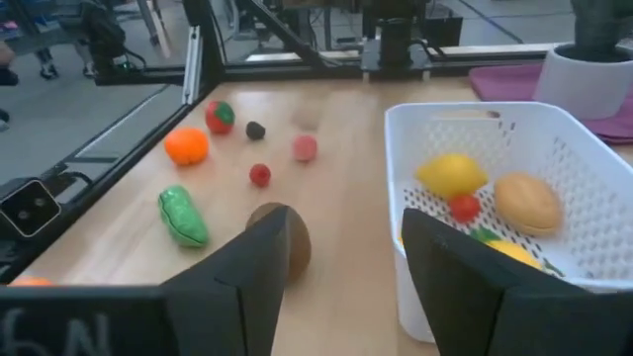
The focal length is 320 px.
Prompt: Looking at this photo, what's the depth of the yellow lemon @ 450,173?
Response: about 29.2 centimetres

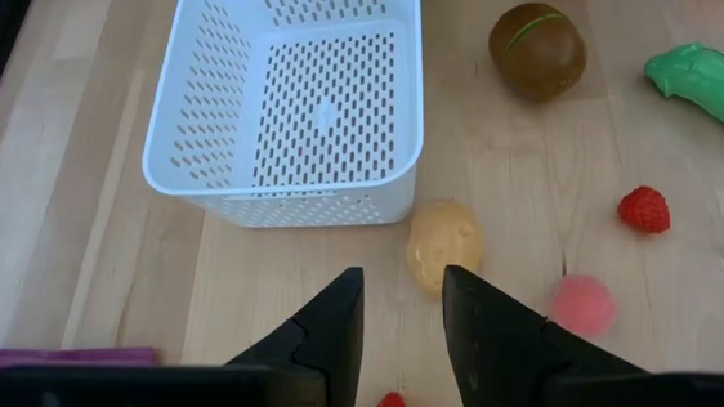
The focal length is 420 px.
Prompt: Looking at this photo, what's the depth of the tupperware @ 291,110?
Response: about 31.0 centimetres

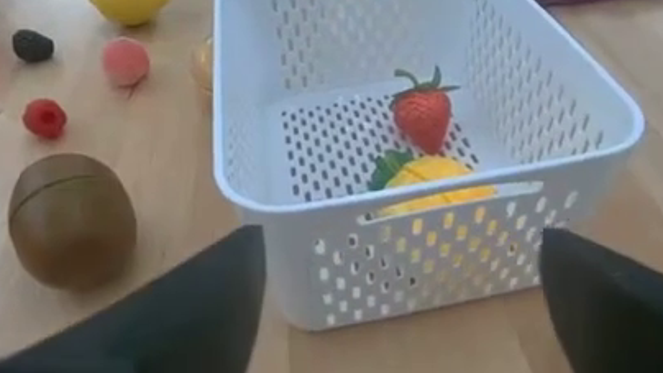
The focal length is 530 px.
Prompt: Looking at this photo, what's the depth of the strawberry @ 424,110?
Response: about 29.2 centimetres

